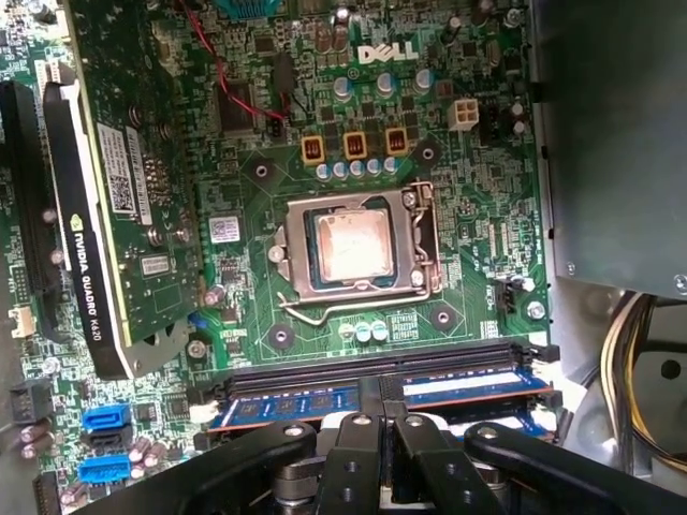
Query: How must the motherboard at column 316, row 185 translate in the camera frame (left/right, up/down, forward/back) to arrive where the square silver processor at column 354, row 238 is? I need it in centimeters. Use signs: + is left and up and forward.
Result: -1.7, -2.4, -0.2
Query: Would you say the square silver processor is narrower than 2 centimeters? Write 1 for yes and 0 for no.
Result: 0
